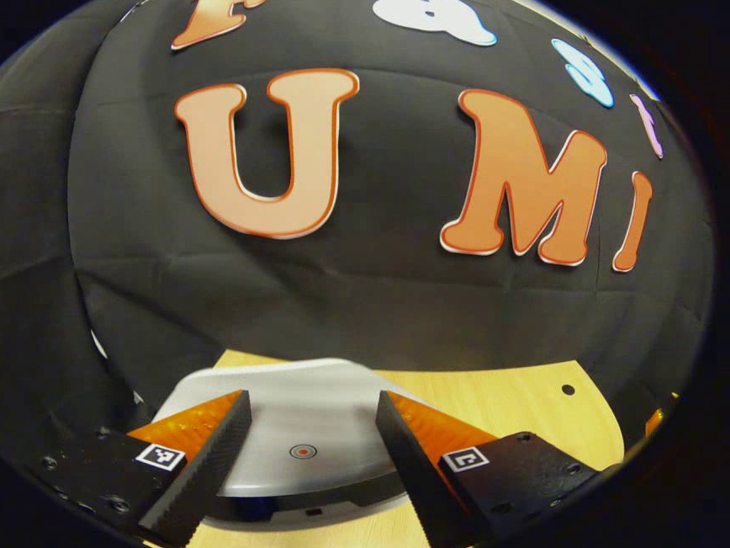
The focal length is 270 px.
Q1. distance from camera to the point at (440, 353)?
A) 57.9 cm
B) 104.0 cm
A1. A

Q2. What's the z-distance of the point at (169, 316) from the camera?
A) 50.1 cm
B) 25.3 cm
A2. A

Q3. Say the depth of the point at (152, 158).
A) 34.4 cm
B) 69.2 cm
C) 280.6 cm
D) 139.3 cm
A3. A

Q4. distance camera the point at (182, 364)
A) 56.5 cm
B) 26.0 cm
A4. A

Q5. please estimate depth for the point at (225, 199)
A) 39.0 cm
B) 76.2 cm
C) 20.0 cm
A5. A

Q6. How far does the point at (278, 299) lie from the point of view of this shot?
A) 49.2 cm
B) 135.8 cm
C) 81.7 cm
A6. A

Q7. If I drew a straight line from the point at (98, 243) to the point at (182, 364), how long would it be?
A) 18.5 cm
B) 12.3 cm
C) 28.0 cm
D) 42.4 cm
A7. D

